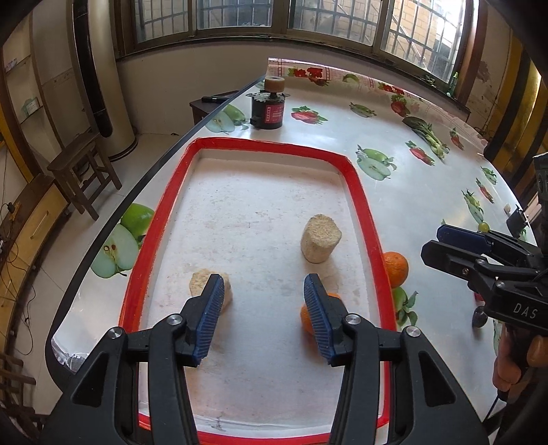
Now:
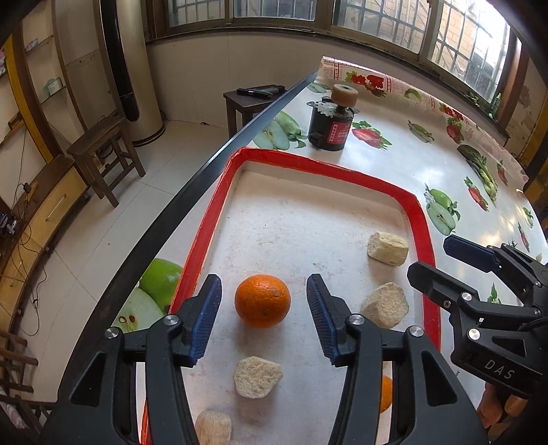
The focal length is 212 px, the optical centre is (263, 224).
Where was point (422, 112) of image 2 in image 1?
[364, 94]
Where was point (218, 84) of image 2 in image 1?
[184, 94]
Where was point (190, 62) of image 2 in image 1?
[158, 76]
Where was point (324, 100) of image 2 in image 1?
[261, 91]
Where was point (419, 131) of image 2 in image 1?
[361, 110]
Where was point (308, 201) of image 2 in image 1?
[245, 160]
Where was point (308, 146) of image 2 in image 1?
[250, 128]
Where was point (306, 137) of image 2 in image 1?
[248, 122]
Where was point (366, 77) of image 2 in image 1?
[307, 70]
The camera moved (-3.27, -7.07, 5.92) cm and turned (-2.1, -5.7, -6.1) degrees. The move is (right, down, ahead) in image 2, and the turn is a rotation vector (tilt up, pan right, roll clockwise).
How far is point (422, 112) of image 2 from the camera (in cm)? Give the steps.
Match in image 1: (364, 94)
Lens distortion: too large to triangulate
Depth by eye ≈ 37.1 cm
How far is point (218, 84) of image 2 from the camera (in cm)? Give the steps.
Match in image 1: (184, 94)
Lens distortion: too large to triangulate
Depth by eye ≈ 130.5 cm
